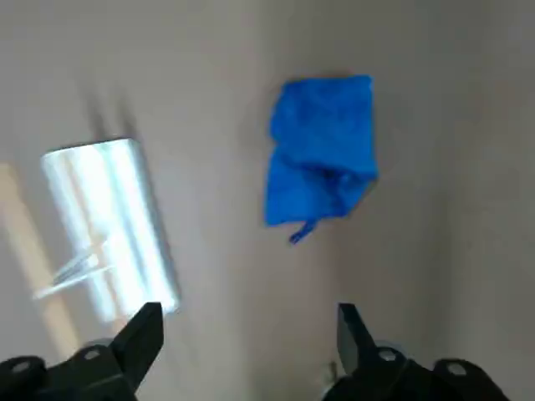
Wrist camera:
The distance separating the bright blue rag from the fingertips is twenty-six centimetres.
